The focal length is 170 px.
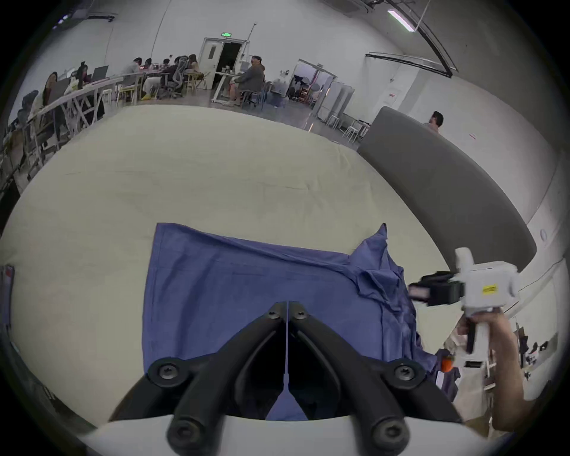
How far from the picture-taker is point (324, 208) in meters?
0.502

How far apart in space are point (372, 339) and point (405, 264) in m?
0.329

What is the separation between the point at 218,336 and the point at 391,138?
4.687 ft

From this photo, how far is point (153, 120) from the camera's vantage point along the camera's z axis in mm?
578

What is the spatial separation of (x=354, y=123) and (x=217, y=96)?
5.024m

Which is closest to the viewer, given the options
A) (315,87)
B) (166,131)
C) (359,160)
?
(166,131)

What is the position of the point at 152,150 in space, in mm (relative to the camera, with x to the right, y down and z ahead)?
(-448, -264, 415)

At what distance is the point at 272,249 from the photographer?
327mm

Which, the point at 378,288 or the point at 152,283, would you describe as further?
the point at 378,288

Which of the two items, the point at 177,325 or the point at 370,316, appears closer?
the point at 177,325

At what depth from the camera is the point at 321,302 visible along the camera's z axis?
285 millimetres

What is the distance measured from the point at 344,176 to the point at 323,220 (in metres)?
0.424

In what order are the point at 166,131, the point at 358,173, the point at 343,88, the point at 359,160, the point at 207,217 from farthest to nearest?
1. the point at 343,88
2. the point at 359,160
3. the point at 358,173
4. the point at 166,131
5. the point at 207,217

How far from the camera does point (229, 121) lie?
2.619ft

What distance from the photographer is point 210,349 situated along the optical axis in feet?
0.590

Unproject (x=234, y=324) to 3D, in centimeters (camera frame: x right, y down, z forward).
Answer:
(-7.4, 14.1, 21.6)

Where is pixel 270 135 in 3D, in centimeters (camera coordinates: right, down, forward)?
(-7.8, -49.1, 80.8)

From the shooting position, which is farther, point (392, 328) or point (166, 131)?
point (166, 131)

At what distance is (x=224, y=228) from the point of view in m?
0.329

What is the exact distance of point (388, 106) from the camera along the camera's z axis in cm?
527.0

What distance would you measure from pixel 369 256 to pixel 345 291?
0.139m

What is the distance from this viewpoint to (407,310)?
0.309 meters

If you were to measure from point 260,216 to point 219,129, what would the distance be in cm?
57.7
